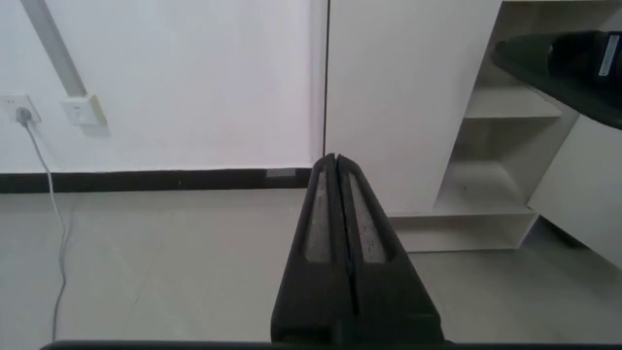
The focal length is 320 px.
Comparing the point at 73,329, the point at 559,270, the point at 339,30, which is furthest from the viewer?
the point at 559,270

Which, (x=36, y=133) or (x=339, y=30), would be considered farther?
(x=36, y=133)

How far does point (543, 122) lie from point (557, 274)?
1.107 ft

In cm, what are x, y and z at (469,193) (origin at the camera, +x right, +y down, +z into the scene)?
(32.7, 3.4, 63.8)

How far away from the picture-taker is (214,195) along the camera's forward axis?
0.748 m

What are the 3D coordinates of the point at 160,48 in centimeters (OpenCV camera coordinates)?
(-27.6, -24.1, 59.0)

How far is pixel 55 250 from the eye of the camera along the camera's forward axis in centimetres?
64.1

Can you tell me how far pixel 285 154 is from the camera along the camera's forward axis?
0.735 metres

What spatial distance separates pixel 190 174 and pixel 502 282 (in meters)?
0.716

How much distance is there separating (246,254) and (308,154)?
26.5 cm

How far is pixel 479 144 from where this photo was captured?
73.1 cm

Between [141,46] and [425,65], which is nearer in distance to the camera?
[425,65]

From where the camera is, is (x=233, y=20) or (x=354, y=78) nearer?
(x=354, y=78)

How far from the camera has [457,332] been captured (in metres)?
0.568

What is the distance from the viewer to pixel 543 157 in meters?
0.554

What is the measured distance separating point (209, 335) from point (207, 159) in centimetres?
37.1

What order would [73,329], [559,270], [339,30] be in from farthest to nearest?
[559,270] → [73,329] → [339,30]

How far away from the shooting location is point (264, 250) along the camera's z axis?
65.5 centimetres

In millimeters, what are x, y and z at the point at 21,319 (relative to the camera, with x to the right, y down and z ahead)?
(-498, 248, 546)

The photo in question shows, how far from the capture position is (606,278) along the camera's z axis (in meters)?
0.656

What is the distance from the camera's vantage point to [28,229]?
67.5cm

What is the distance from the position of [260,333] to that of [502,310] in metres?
0.458

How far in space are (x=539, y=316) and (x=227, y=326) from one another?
58.1 cm
